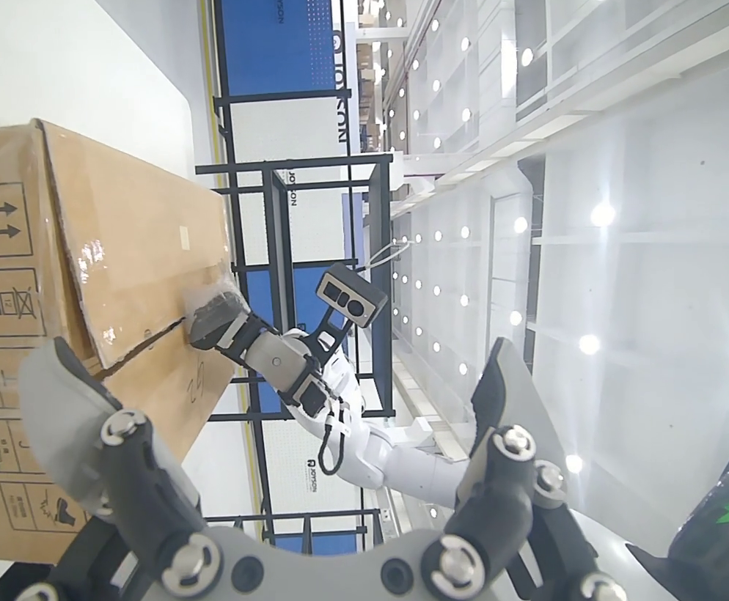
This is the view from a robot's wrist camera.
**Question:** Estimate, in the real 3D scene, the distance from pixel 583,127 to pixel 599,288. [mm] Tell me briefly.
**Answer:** The estimated distance from pixel 599,288 to pixel 583,127 is 1962 millimetres.

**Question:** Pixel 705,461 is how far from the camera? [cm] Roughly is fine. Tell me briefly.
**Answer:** The distance from the camera to pixel 705,461 is 337 centimetres.

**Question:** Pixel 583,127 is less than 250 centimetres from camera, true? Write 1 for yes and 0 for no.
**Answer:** 0

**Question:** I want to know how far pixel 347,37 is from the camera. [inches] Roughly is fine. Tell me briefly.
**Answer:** Looking through the camera, pixel 347,37 is about 121 inches away.

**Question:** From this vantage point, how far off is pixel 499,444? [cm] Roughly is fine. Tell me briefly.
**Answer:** In this image, the depth of pixel 499,444 is roughly 8 centimetres.

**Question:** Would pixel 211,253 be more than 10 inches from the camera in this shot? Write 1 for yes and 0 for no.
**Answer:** 1

